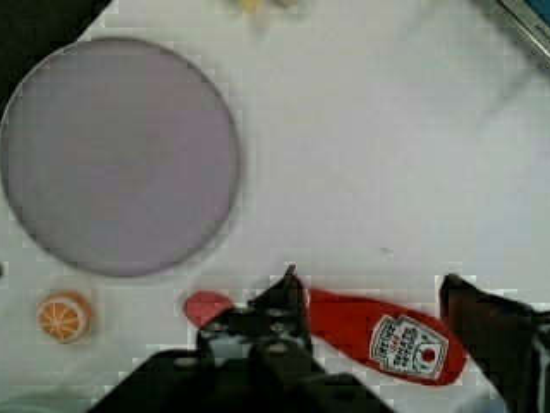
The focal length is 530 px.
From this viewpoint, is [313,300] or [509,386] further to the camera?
[313,300]

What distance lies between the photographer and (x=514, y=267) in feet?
1.91

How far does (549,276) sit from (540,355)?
525mm

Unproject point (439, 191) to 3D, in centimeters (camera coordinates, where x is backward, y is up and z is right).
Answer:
(-58.3, 1.6, 18.0)

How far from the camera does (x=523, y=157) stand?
585 millimetres

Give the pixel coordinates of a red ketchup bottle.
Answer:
(380,339)

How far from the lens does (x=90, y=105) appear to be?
0.54 meters

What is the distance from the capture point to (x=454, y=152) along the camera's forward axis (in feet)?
1.91

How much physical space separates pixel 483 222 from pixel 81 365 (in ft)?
1.51

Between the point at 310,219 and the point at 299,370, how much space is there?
0.48 meters

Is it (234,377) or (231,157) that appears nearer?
(234,377)

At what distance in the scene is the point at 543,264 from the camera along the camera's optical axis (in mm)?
584

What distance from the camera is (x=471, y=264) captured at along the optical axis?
0.58 m

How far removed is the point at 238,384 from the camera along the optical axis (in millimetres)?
101

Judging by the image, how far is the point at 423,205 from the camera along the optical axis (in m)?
0.58

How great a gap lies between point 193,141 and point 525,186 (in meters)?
0.36

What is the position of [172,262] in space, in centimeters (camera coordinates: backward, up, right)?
(-55.4, -5.8, -10.7)

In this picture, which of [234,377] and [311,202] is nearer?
[234,377]
